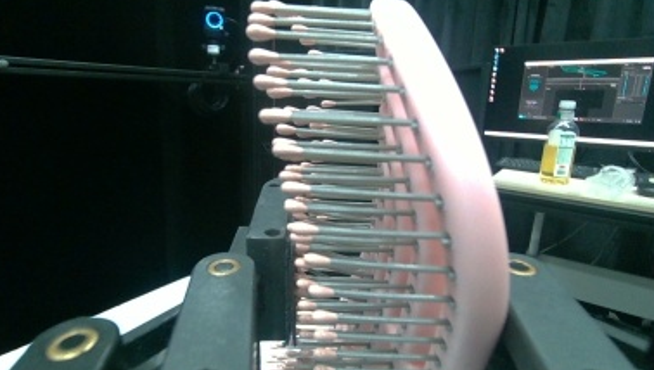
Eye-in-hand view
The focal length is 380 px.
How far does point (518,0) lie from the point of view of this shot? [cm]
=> roughly 173.3 cm
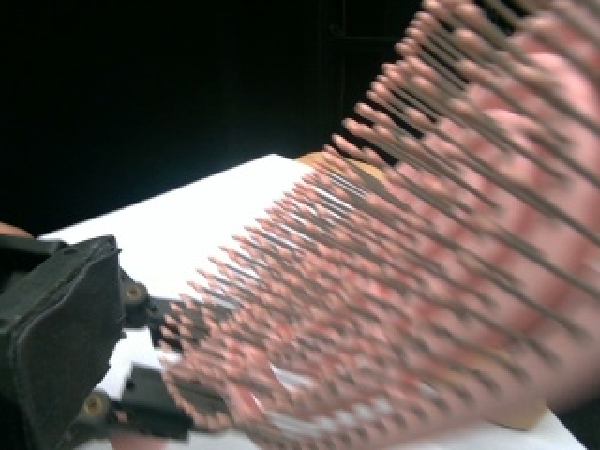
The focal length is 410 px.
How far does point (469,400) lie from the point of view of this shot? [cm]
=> roughly 6.6 cm
